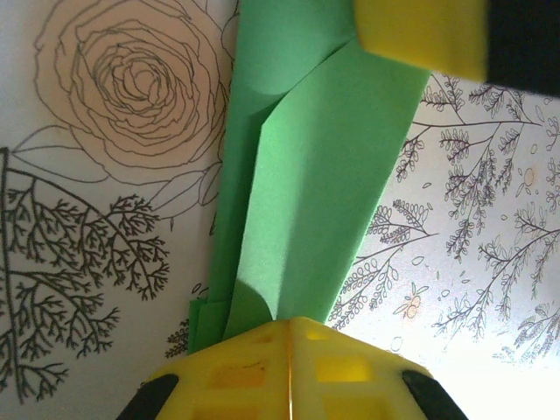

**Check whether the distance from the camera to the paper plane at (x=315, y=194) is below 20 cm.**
yes

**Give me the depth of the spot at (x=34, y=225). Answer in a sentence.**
That's 6.4 cm.

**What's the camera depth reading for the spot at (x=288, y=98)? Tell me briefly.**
Depth: 8.4 cm.

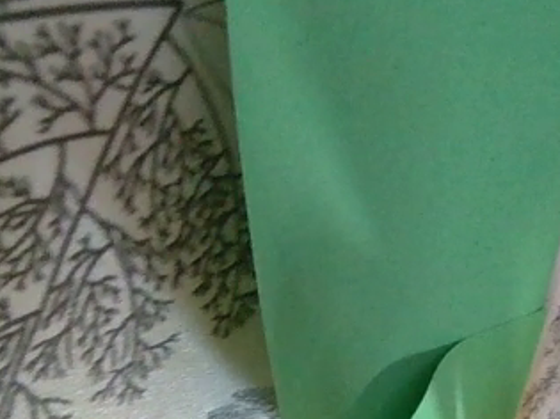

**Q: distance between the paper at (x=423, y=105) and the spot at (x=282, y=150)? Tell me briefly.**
Roughly 2.8 cm in a straight line.

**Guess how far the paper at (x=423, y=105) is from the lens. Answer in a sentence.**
It's about 10.1 cm away.

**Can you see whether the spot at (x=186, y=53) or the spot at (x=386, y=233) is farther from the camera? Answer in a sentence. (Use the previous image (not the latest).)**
The spot at (x=386, y=233) is further away.

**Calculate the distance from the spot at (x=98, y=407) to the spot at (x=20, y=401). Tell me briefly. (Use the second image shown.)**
About 0.9 cm apart.

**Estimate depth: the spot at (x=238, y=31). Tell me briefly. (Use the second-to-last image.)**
Depth: 8.0 cm.

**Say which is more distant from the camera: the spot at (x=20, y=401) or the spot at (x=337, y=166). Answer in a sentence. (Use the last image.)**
The spot at (x=337, y=166) is further away.

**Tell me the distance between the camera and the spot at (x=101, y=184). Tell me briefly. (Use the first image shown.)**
Estimated at 6.9 cm.

